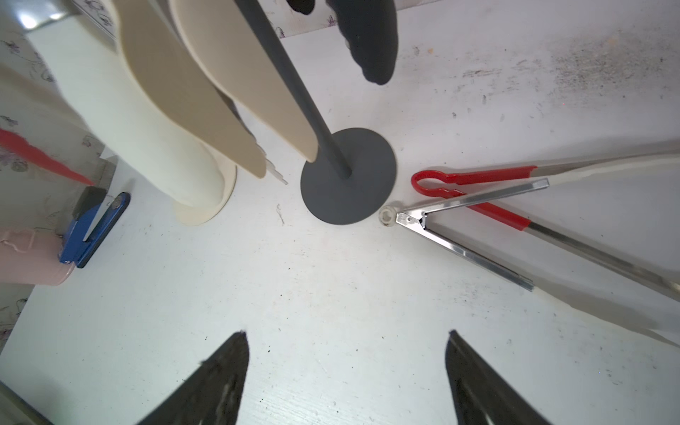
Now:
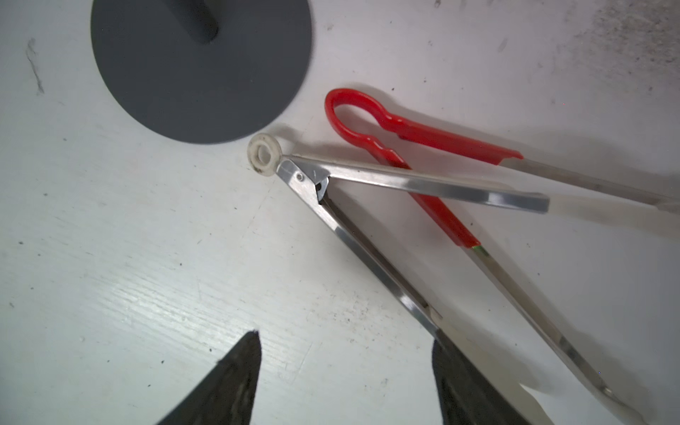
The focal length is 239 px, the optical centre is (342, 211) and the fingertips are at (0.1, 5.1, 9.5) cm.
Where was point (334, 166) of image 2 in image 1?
[427, 206]
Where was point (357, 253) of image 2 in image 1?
[456, 253]
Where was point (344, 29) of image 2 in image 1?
[409, 147]
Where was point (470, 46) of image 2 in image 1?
[482, 126]
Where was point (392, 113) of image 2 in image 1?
[448, 173]
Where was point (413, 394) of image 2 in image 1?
[537, 348]
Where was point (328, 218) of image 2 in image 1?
[431, 236]
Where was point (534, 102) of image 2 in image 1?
[538, 136]
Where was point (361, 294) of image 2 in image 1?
[468, 281]
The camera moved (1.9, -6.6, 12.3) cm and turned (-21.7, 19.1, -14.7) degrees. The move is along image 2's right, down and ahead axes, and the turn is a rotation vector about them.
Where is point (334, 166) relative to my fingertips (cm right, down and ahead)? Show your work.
In image 1: (427, 206)
Lens distortion: small
Without the rotation = (427, 206) rotated by (21.7, -19.1, 14.7) degrees = (357, 126)
Disparity in y = 126 − 166 = -40 px
Pixels from centre = 126 − 211 = -85 px
Depth = (focal length × move down − pixels from centre × move ahead) / disparity = (239 × (-6.6) − (-85) × 12.3) / (-40) = (-1577.4 − (-1045.5)) / (-40) = -531.9 / (-40) = 13.3 cm
Right of the camera ≈ -0.4 cm
Down from the camera ≈ -2.3 cm
From the fingertips = (right, down, depth) − fingertips = (-0.4, -2.3, 13.3) − (0.1, 5.1, 9.5) = (-0.5, -7.4, 3.8) cm
Would the fingertips close on that exact spot? no
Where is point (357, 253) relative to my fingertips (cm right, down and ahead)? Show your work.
In image 1: (456, 253)
Lens distortion: small
Without the rotation = (456, 253) rotated by (21.7, -19.1, 14.7) degrees = (367, 177)
Disparity in y = 177 − 253 = -76 px
Pixels from centre = 177 − 211 = -34 px
Depth = (focal length × move down − pixels from centre × move ahead) / disparity = (239 × (-6.6) − (-34) × 12.3) / (-76) = (-1577.4 − (-418.2)) / (-76) = -1159.2 / (-76) = 15.3 cm
Right of the camera ≈ 1.0 cm
Down from the camera ≈ 2.5 cm
From the fingertips = (right, down, depth) − fingertips = (1.0, 2.5, 15.3) − (0.1, 5.1, 9.5) = (0.9, -2.6, 5.8) cm
Would the fingertips close on that exact spot? no
